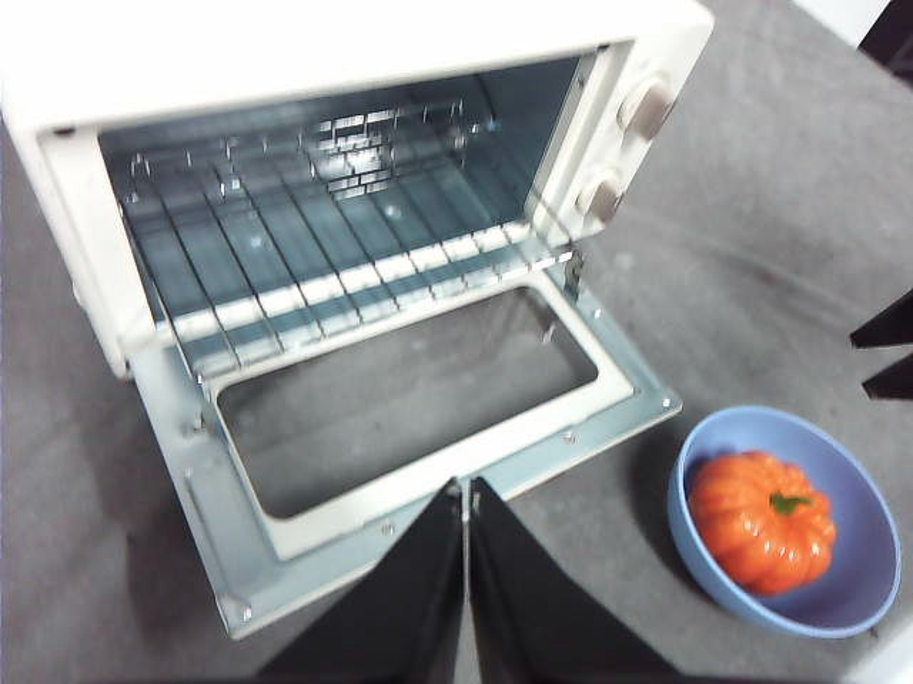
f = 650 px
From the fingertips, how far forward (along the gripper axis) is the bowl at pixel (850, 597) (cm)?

19.4

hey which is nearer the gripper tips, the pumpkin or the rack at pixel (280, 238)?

pumpkin

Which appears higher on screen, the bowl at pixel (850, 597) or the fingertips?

the fingertips

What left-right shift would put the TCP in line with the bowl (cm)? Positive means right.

21.9

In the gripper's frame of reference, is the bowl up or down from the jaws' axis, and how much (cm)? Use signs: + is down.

19.7

